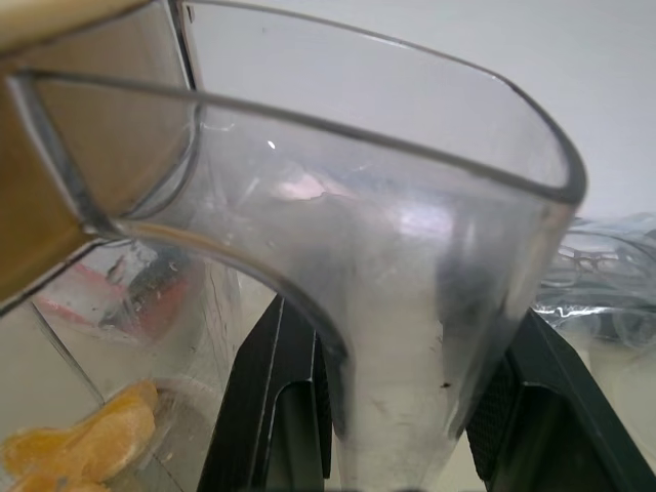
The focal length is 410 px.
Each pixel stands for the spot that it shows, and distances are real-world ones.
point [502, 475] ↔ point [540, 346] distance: 2 cm
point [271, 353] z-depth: 6 cm
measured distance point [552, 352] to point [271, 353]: 5 cm
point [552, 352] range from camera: 7 cm
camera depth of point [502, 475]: 7 cm
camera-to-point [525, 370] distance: 6 cm
